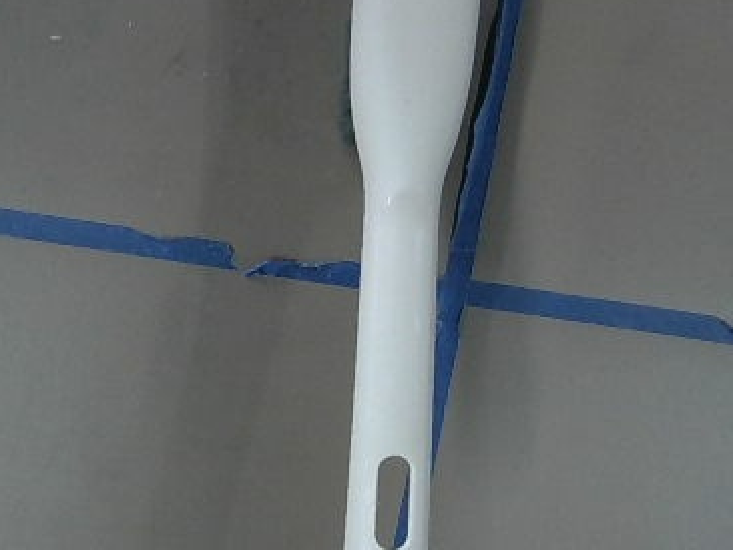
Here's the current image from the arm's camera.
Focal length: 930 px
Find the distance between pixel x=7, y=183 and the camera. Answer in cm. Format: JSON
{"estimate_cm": 32.6}
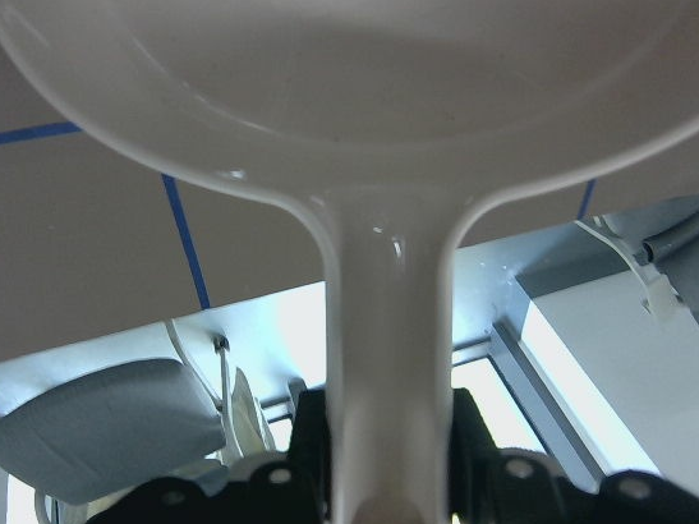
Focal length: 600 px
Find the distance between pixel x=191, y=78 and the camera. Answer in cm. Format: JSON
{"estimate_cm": 18.3}
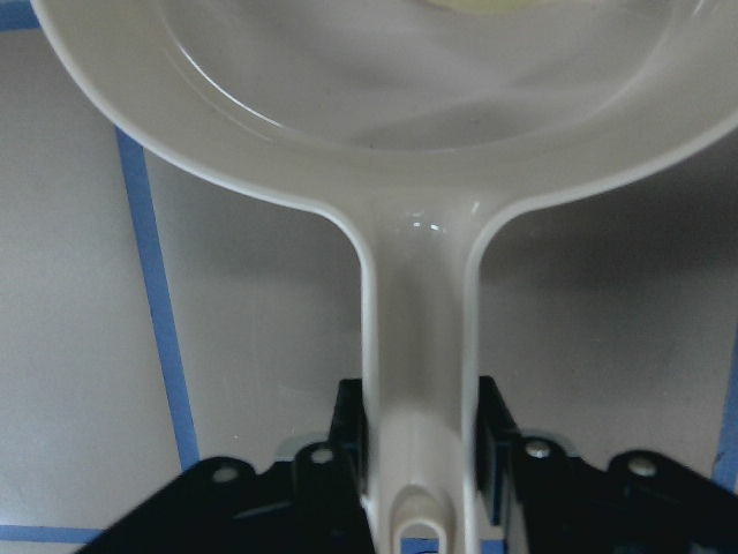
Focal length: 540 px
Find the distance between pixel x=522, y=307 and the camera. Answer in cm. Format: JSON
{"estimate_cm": 21.5}
